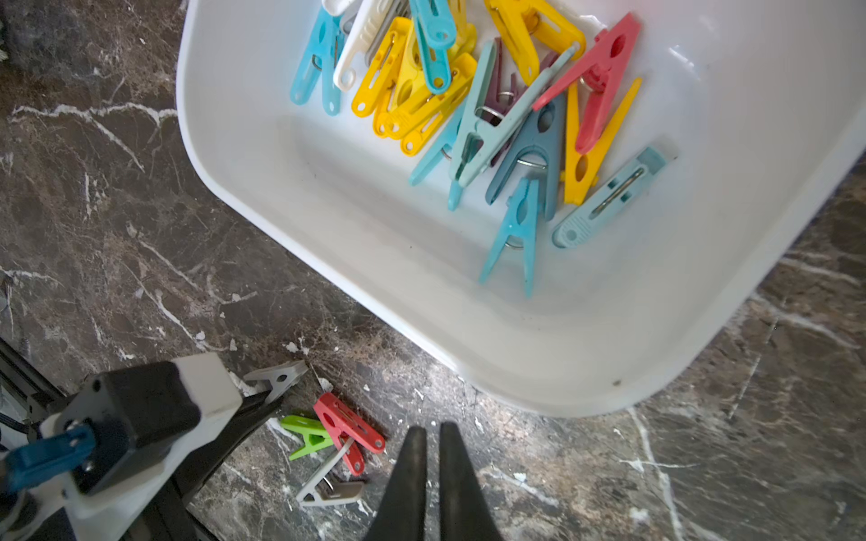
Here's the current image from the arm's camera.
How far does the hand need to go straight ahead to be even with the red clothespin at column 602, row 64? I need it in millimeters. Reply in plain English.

The forward distance from the fingertips along the tool axis to the red clothespin at column 602, row 64 is 87 millimeters.

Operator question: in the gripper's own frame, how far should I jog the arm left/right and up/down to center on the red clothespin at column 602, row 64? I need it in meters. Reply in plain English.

To center the red clothespin at column 602, row 64 on the tool axis, the gripper moves 0.071 meters right and 0.103 meters up.

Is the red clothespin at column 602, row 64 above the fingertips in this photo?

Yes.

